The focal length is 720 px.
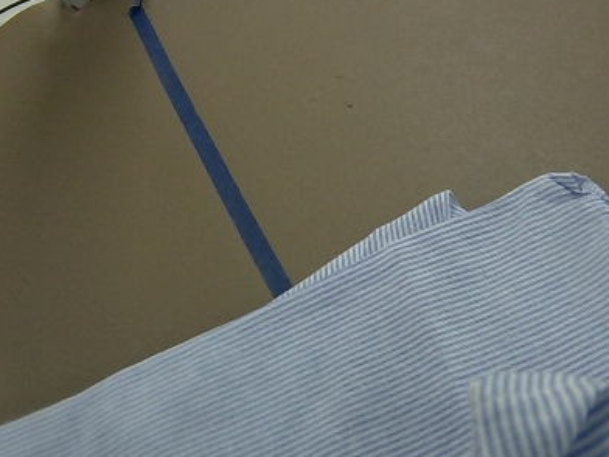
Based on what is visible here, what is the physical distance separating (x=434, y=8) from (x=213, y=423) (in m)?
0.23

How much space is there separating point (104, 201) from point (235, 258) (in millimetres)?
89

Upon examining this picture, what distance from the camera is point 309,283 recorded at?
309 mm

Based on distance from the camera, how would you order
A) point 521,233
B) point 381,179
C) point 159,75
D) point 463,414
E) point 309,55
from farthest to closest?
point 159,75, point 309,55, point 381,179, point 521,233, point 463,414

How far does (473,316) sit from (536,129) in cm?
9.5

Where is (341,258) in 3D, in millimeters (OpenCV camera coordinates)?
(16, 13, 309)

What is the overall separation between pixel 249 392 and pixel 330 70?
0.556 ft

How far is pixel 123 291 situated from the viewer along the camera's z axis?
34.6 cm

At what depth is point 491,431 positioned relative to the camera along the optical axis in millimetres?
180

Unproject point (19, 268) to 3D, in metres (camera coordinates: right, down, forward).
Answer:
(-0.142, 0.019, 0.377)

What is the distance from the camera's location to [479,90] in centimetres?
33.2

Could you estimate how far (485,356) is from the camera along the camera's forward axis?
0.26m

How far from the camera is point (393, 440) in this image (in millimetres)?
262

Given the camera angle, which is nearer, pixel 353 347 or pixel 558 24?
pixel 353 347

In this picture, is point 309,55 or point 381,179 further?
point 309,55

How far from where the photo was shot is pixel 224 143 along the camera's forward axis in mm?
371

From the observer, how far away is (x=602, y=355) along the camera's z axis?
9.60 inches

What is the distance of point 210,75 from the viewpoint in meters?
0.40

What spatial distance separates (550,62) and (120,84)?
0.24 m

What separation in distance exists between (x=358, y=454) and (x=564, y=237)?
0.11 metres

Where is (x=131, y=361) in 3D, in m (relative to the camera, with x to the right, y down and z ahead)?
(-0.075, 0.058, 0.326)

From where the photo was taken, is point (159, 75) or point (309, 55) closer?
point (309, 55)

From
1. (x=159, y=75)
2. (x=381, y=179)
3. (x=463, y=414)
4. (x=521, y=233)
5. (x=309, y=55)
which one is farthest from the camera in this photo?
(x=159, y=75)
